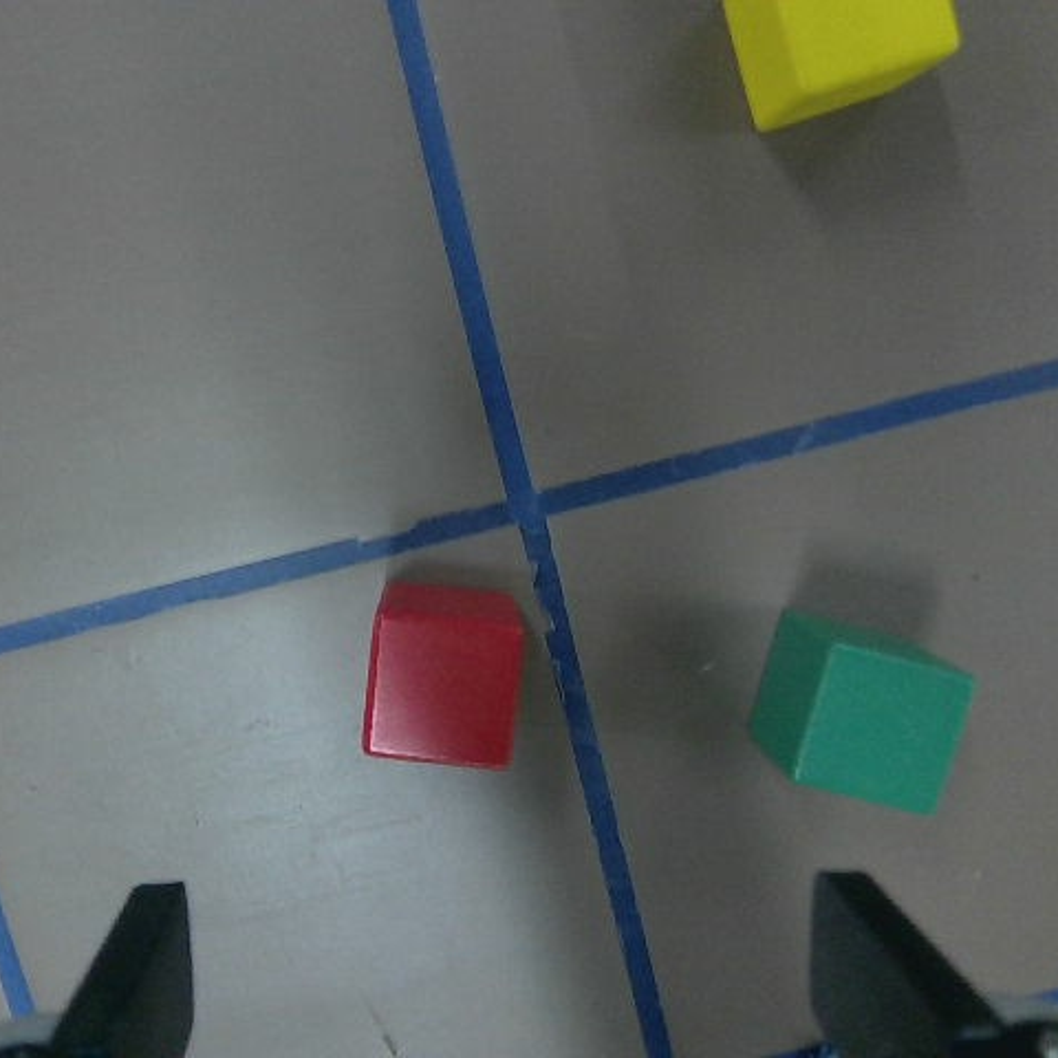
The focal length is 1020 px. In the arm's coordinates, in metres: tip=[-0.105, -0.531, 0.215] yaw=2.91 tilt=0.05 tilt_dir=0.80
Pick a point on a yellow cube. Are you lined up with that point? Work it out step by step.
Yellow cube: pixel (816, 56)
Where the gripper would land: (465, 641)
Error right in the picture ≈ 0.105 m
Error up in the picture ≈ 0.177 m
Picture right, in the arm's axes = (cos(yaw), sin(yaw)) = (cos(2.91), sin(2.91)) = (-0.973, 0.230)
Picture up, in the arm's axes = (-sin(yaw), cos(yaw)) = (-0.230, -0.973)
Move = error right × picture right + error up × picture up = 0.105 × (-0.973, 0.230) + 0.177 × (-0.230, -0.973) = (-0.143, -0.148) m
New position = tip + move = (-0.105, -0.531) + (-0.143, -0.148) = (-0.248, -0.679) m
Length of the move = √((-0.143)² + (-0.148)²) = 0.206 m
Lined up (within 0.02 m)? 0.206 ≥ 0.02, so no
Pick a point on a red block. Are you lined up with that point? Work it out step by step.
Red block: pixel (448, 644)
Where the gripper would land: (465, 641)
Error right in the picture ≈ -0.005 m
Error up in the picture ≈ -0.001 m
Picture right, in the arm's axes = (cos(yaw), sin(yaw)) = (cos(2.91), sin(2.91)) = (-0.973, 0.230)
Picture up, in the arm's axes = (-sin(yaw), cos(yaw)) = (-0.230, -0.973)
Move = error right × picture right + error up × picture up = -0.005 × (-0.973, 0.230) + (-0.001) × (-0.230, -0.973) = (0.005, 0.000) m
New position = tip + move = (-0.105, -0.531) + (0.005, 0.000) = (-0.100, -0.531) m
Length of the move = √(0.005² + 0.000²) = 0.005 m
Lined up (within 0.02 m)? 0.005 < 0.02, so yes
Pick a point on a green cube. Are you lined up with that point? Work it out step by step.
Green cube: pixel (860, 715)
Where the gripper would land: (465, 641)
Error right in the picture ≈ 0.129 m
Error up in the picture ≈ -0.027 m
Picture right, in the arm's axes = (cos(yaw), sin(yaw)) = (cos(2.91), sin(2.91)) = (-0.973, 0.230)
Picture up, in the arm's axes = (-sin(yaw), cos(yaw)) = (-0.230, -0.973)
Move = error right × picture right + error up × picture up = 0.129 × (-0.973, 0.230) + (-0.027) × (-0.230, -0.973) = (-0.119, 0.056) m
New position = tip + move = (-0.105, -0.531) + (-0.119, 0.056) = (-0.224, -0.475) m
Length of the move = √((-0.119)² + 0.056²) = 0.132 m
Lined up (within 0.02 m)? 0.132 ≥ 0.02, so no
